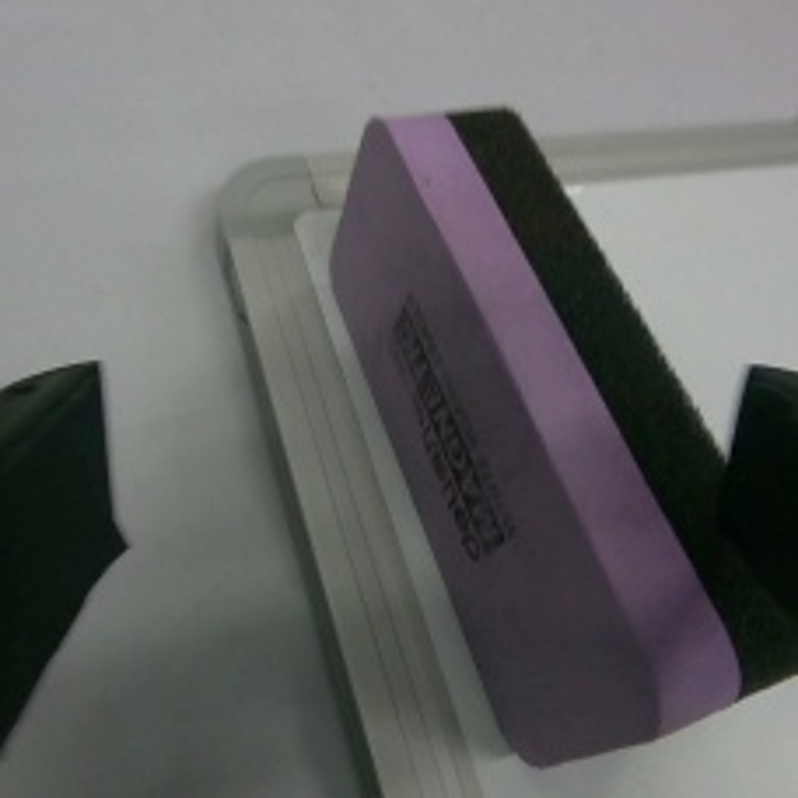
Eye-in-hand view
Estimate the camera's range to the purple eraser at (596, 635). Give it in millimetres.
That's 103 millimetres.
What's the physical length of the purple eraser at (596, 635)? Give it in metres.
Looks like 0.108 metres.
